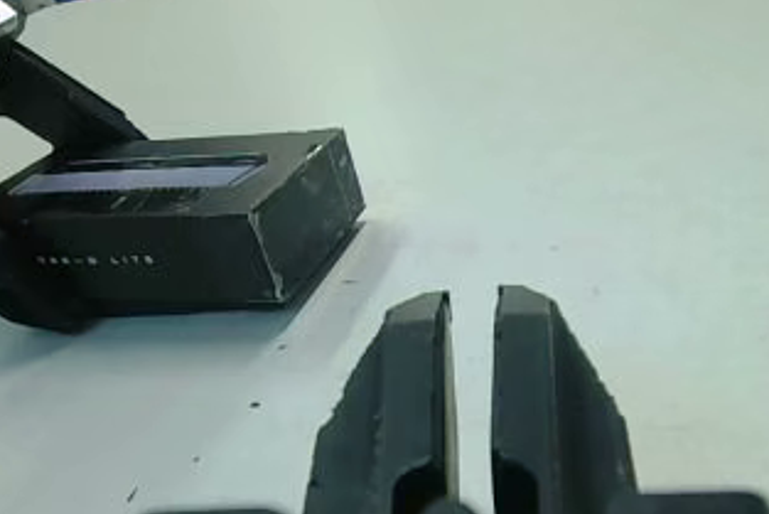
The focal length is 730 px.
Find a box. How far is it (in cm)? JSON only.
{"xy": [185, 225], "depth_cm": 18.6}
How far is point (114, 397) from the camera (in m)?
0.185
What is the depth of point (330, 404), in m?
0.162
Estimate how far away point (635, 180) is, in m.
0.205
